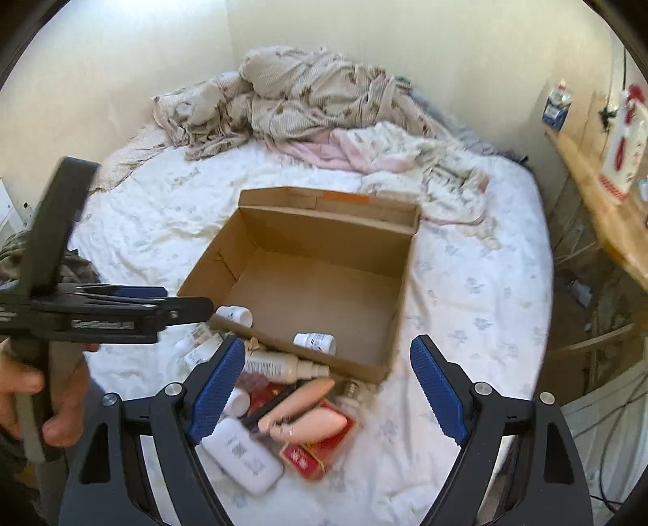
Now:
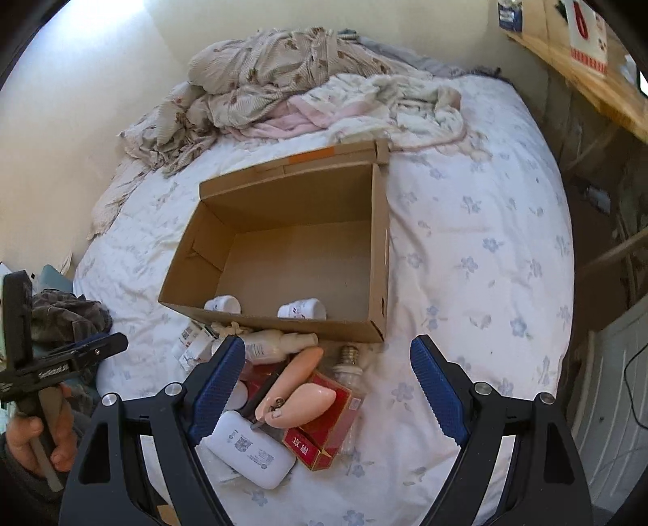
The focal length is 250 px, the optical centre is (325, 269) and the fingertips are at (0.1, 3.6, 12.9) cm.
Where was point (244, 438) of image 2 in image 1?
[242, 445]
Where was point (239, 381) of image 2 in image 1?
[244, 391]
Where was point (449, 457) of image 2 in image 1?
[419, 485]
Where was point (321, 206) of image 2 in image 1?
[352, 253]
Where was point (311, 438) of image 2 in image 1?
[312, 454]
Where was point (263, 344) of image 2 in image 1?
[281, 366]
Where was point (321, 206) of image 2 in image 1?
[352, 254]
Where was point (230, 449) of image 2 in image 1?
[227, 452]
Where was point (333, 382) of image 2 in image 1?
[340, 410]
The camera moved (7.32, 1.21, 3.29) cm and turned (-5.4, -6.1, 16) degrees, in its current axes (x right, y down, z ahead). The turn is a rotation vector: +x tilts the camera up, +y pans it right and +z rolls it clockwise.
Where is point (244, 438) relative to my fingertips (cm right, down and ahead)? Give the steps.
In image 1: (242, 445)
Lens distortion: too large to triangulate
Depth ≈ 21.6 cm
Right of the camera ≈ -8.8 cm
Down from the camera ≈ 18.5 cm
Offset = (right, down, depth) - fingertips = (-8.8, 18.5, 21.6) - (0.1, 3.6, 12.9) = (-8.9, 14.9, 8.7) cm
Between the fingers? no
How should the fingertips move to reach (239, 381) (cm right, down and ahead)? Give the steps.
In image 1: (244, 391)
Lens distortion: too large to triangulate
Depth ≈ 25.3 cm
Right of the camera ≈ -9.8 cm
Down from the camera ≈ 12.8 cm
Offset = (right, down, depth) - fingertips = (-9.8, 12.8, 25.3) - (0.1, 3.6, 12.9) = (-9.9, 9.2, 12.4) cm
Between the fingers? no
